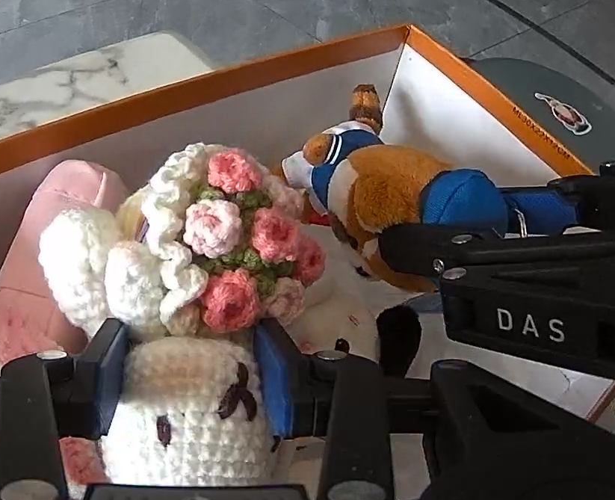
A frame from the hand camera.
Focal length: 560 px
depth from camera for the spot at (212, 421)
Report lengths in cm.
About 13cm.
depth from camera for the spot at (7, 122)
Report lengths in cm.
About 36cm.
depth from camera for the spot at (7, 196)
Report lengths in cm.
About 21cm.
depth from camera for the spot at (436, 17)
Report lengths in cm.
About 151cm.
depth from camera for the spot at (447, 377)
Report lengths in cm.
About 10cm.
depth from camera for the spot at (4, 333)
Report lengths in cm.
About 18cm.
